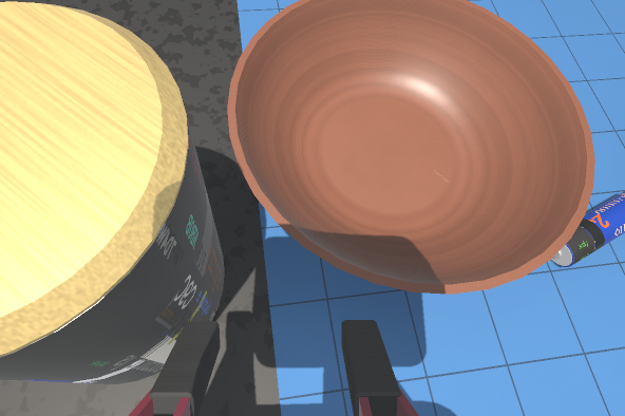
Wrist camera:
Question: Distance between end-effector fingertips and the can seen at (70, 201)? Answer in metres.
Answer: 0.071 metres

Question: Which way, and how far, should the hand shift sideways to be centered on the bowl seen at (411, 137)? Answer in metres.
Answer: Right by 0.058 metres

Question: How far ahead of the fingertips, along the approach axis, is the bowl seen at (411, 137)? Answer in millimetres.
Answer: 98 millimetres

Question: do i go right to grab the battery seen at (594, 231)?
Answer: Yep

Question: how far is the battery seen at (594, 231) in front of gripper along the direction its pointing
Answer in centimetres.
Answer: 6.6 centimetres

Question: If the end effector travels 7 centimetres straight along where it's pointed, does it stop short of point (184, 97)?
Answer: Yep

